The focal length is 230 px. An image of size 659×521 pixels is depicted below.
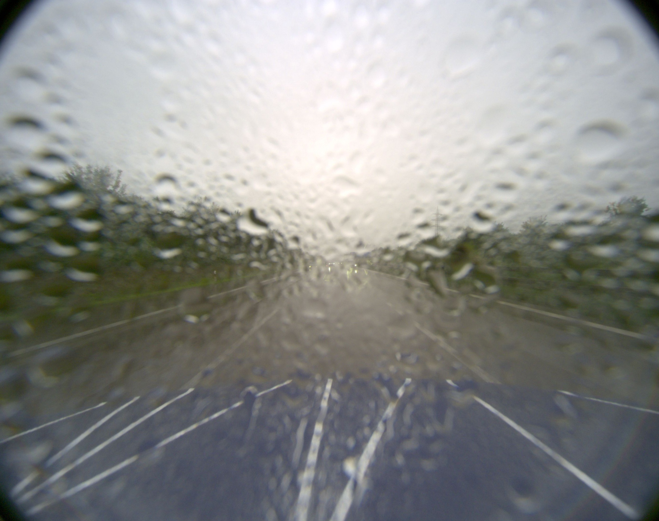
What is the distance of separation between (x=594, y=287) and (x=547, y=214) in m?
42.0

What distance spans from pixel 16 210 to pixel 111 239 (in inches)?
233

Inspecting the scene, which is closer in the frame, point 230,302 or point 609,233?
point 230,302

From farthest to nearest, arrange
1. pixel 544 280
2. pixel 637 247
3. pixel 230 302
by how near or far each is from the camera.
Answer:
1. pixel 637 247
2. pixel 230 302
3. pixel 544 280

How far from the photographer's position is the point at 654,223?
25.3 m

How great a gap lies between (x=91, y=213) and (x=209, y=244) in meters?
13.9

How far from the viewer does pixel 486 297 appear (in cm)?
953

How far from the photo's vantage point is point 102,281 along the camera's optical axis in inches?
527

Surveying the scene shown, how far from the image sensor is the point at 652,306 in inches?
194

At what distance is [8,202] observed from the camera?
35.5 ft

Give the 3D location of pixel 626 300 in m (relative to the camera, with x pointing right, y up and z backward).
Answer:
(6.92, -0.87, -5.42)

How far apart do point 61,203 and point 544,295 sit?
24.0m

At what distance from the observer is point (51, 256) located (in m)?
12.3

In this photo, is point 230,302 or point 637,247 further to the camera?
point 637,247

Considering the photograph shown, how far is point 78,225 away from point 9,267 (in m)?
5.25

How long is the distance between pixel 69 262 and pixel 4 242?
264 cm

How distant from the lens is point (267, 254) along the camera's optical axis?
57.0 meters

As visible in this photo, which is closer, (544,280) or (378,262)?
(544,280)

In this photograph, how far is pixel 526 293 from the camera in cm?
788

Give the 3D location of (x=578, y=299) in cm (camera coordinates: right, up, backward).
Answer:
(665, -96, -622)

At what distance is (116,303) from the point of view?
1035 cm

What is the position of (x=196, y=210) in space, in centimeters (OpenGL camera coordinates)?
(-1870, 735, -3226)

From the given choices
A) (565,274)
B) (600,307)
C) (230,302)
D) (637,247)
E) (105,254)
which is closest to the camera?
(600,307)
